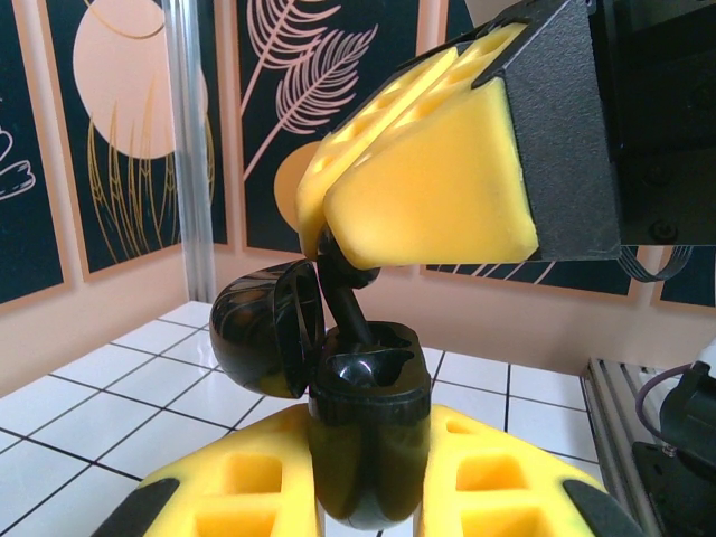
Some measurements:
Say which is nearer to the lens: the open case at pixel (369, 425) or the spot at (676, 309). open case at pixel (369, 425)
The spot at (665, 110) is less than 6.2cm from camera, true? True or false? False
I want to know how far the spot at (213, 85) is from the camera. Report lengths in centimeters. 78.5
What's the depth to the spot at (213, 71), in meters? 0.777
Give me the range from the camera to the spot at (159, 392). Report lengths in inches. 22.7
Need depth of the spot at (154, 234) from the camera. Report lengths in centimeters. 78.6
